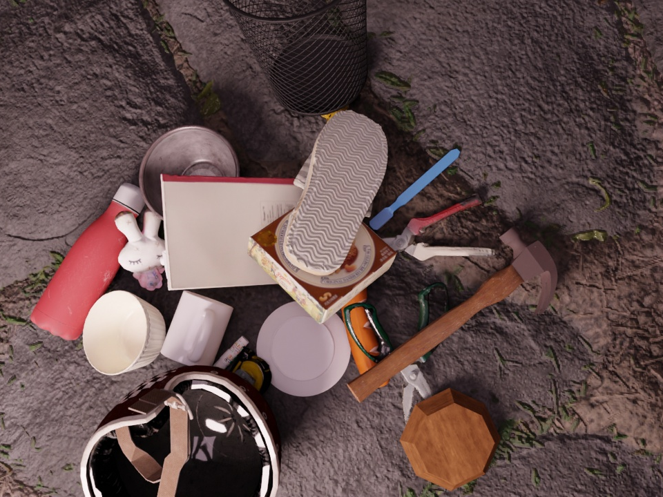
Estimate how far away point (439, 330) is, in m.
0.819
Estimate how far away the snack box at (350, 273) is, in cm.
85.1
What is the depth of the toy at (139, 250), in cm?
91.3
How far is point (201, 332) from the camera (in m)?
0.831
